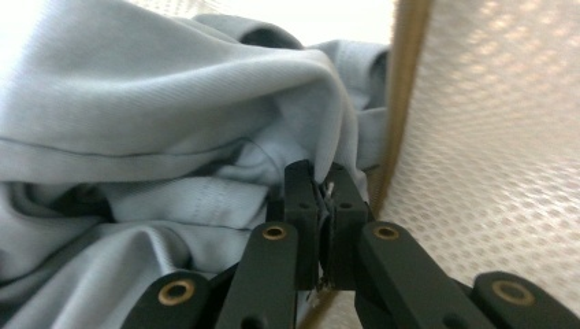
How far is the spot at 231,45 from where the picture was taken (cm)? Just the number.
8.6
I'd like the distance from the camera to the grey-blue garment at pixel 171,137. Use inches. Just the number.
3.4
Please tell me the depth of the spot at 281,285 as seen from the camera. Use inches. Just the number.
2.1
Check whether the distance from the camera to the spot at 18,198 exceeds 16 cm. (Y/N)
N
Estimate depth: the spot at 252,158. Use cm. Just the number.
10.2
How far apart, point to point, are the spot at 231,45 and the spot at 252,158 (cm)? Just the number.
3.6
